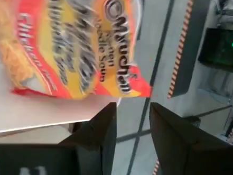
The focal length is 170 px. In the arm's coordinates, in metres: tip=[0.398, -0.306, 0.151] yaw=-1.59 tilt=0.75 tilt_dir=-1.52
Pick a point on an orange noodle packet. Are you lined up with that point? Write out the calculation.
Orange noodle packet: at (65, 43)
Where the gripper would land if lowered vertically: (79, 84)
Gap right in the image ~ -0.009 m
Gap up in the image ~ 0.037 m
Image right, in the arm's axes = (cos(yaw), sin(yaw)) = (cos(-1.59), sin(-1.59)) = (-0.019, -1.000)
Image up, in the arm's axes = (-sin(yaw), cos(yaw)) = (1.000, -0.019)
Move = gap right * image right + gap up * image up = -0.009 * (-0.019, -1.000) + 0.037 * (1.000, -0.019) = (0.037, 0.008) m
Goal = tip + move = (0.398, -0.306) + (0.037, 0.008) = (0.435, -0.298) m
Length of the move = sqrt(0.037**2 + 0.008**2) = 0.038 m
Lined up (within 0.02 m)? 0.038 >= 0.02, so no
